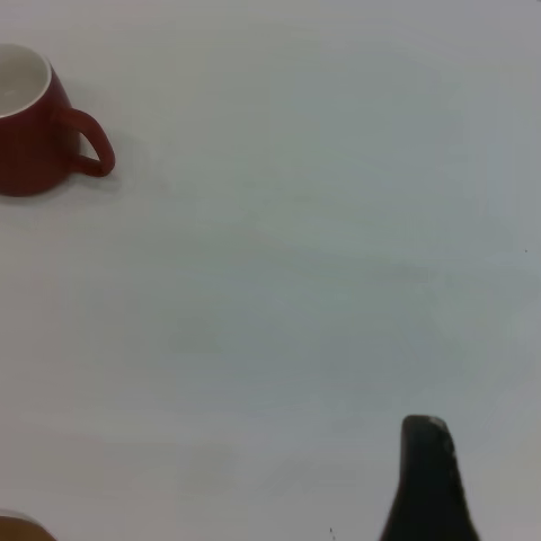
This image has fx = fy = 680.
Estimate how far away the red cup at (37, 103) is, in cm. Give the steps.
Actual size ≈ 10.6 cm
Edge pixels: (37, 53), (37, 193)
Size in the image = 193 − 53 = 140 px
Distance from the camera = focal length × actual size ÷ size in the image = 680 × 10.6 ÷ 140 = 51.5 cm
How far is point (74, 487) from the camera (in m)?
0.445
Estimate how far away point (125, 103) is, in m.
0.613
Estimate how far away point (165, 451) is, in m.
0.461
